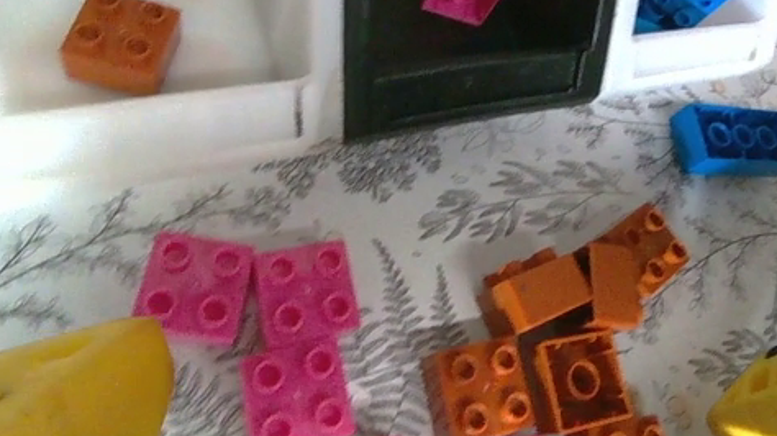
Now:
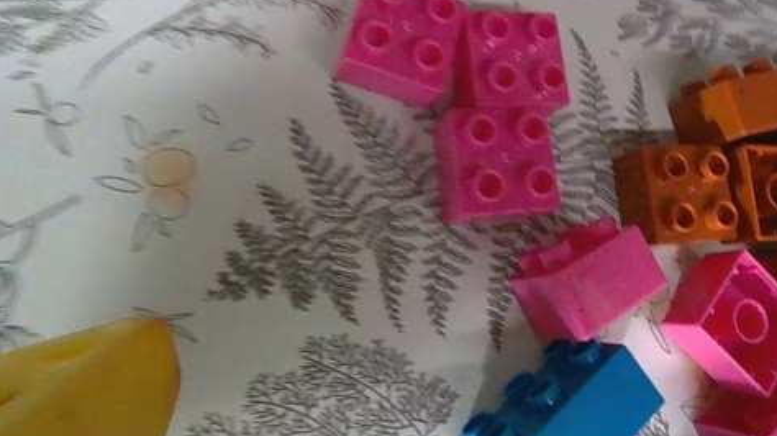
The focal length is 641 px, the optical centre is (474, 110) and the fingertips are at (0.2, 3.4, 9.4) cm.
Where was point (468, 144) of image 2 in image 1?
[257, 391]
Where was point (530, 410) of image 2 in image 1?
out of view
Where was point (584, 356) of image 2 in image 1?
out of view
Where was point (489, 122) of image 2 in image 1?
[276, 366]
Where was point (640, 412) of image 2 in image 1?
out of view
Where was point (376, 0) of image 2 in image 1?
[160, 266]
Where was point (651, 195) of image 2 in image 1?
[445, 401]
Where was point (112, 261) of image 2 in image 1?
out of view
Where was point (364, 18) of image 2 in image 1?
[148, 287]
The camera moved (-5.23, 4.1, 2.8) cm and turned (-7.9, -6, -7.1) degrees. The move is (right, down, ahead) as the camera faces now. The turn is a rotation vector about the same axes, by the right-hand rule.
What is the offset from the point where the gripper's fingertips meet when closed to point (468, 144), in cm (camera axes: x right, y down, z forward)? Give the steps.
Same point in image 1: (257, 391)
Lens distortion: small
Without the rotation = (257, 391) rotated by (7.9, 6, 7.1) degrees = (312, 262)
Shift in x = 312 - 468 = -156 px
Pixels from centre = 312 - 474 = -162 px
Depth = (focal length * move right - pixels from centre * move ahead) / shift = (641 * (-5.23) - (-162) * 2.8) / (-156) = (-3352.43 - (-453.6)) / (-156) = -2898.83 / (-156) = 18.6 cm
Right of the camera = (x - centre x) * depth / focal length = (468 - 474) * 18.6 / 641 = -0.2 cm
Down from the camera = (y - centre y) * depth / focal length = (144 - 110) * 18.6 / 641 = 1.0 cm
Offset = (right, down, depth) - fingertips = (-0.2, 1.0, 18.6) - (0.2, 3.4, 9.4) = (-0.4, -2.4, 9.2) cm
If I closed now, would that point be between the fingertips? no
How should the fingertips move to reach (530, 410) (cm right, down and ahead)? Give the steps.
Same point in image 1: out of view, so can't triangulate
Depth ~ 16.8 cm
Right of the camera = (x - centre x) * depth / focal length = (530 - 474) * 16.8 / 641 = 1.5 cm
Down from the camera = (y - centre y) * depth / focal length = (410 - 110) * 16.8 / 641 = 7.9 cm
Offset = (right, down, depth) - fingertips = (1.5, 7.9, 16.8) - (0.2, 3.4, 9.4) = (1.3, 4.5, 7.4) cm
If I closed now, would that point be between the fingertips? no
